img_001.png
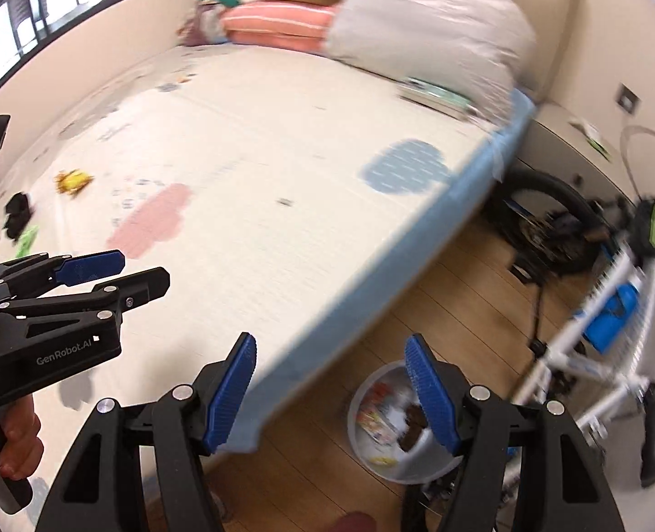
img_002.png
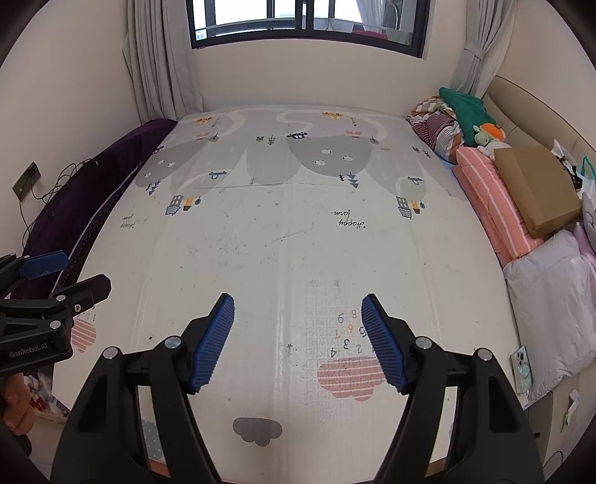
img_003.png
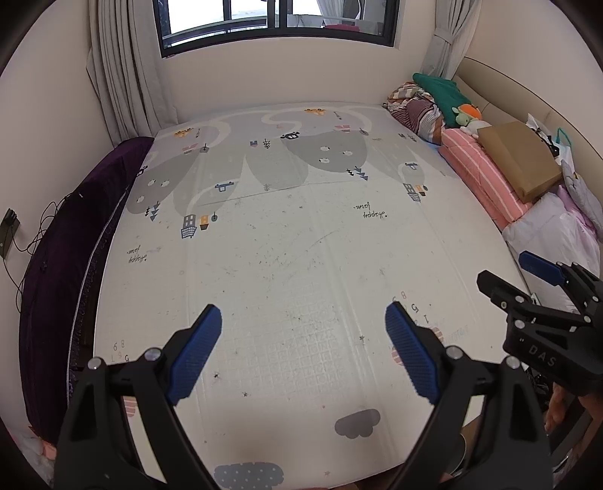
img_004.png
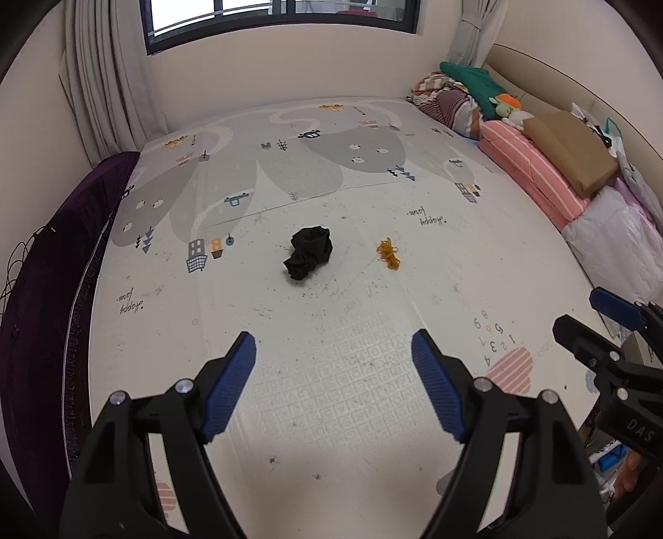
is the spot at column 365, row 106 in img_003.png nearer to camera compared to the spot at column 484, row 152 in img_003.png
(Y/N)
N
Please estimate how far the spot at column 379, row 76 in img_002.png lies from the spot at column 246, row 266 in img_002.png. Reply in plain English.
Taking depth into account, the spot at column 379, row 76 in img_002.png and the spot at column 246, row 266 in img_002.png are 137.8 centimetres apart.
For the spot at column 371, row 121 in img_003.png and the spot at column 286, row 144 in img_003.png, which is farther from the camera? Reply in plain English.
Out of the spot at column 371, row 121 in img_003.png and the spot at column 286, row 144 in img_003.png, the one further from the camera is the spot at column 371, row 121 in img_003.png.
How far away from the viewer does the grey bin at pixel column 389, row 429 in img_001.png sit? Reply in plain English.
The grey bin at pixel column 389, row 429 in img_001.png has a depth from the camera of 59.0 centimetres.
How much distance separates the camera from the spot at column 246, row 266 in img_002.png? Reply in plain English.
The range from the camera to the spot at column 246, row 266 in img_002.png is 59.6 centimetres.
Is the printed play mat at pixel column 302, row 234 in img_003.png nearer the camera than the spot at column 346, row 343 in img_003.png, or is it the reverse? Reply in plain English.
Of the two, the printed play mat at pixel column 302, row 234 in img_003.png and the spot at column 346, row 343 in img_003.png, the one nearest the camera is the spot at column 346, row 343 in img_003.png.
